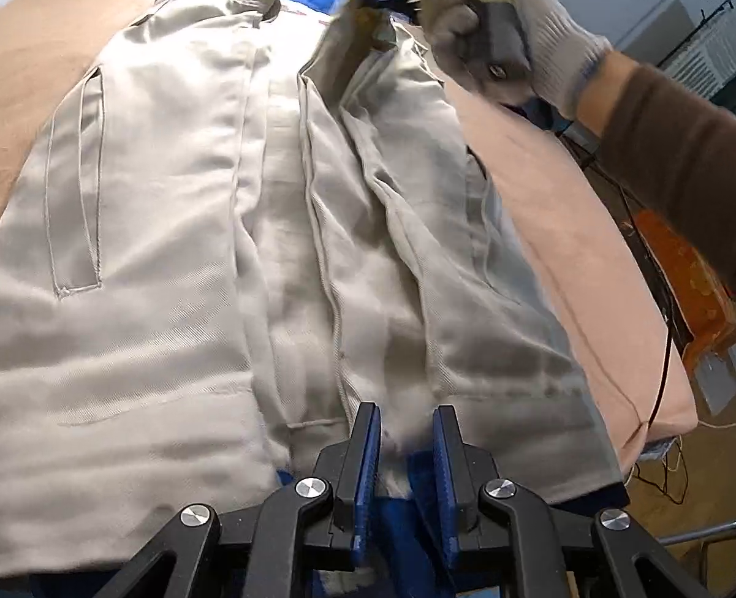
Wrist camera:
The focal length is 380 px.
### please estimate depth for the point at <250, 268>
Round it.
15 cm

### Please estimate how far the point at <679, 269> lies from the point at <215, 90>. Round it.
211 cm

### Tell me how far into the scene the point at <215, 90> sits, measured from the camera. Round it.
22 cm

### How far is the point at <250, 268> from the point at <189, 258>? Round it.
3 cm

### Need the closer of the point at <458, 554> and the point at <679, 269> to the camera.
the point at <458, 554>

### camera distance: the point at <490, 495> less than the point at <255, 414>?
yes

